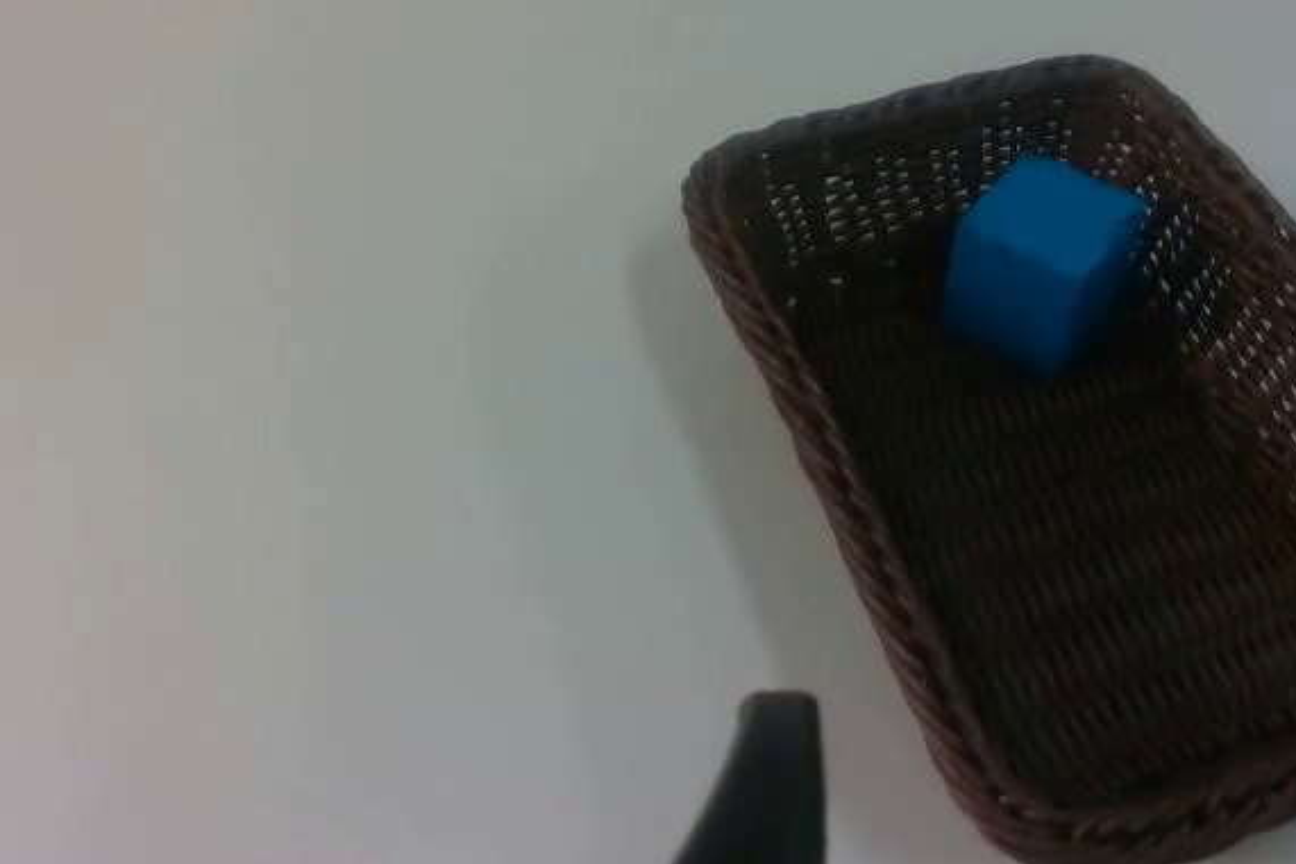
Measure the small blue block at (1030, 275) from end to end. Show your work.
Actual size ≈ 6.9 cm
Opposite edges: (996, 347), (1081, 172)
Size in pixels = sqrt((1081 - 996)^2 + (347 - 172)^2) = 195 px
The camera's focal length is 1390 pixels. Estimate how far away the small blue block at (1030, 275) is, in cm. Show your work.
Distance from the camera = focal length * actual size / size in pixels = 1390 * 6.9 / 195 = 49.2 cm
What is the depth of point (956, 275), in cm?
50.5
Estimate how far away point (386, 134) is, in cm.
61.9
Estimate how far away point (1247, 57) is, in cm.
66.0
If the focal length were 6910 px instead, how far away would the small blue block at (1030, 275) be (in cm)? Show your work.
Distance from the camera = focal length * actual size / size in pixels = 6910 * 6.9 / 195 = 244.5 cm
